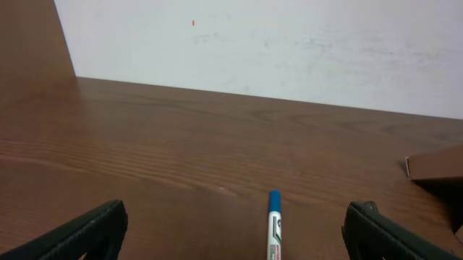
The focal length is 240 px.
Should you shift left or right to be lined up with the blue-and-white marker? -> Right for the blue-and-white marker.
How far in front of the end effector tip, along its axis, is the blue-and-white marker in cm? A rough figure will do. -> Still 10 centimeters.
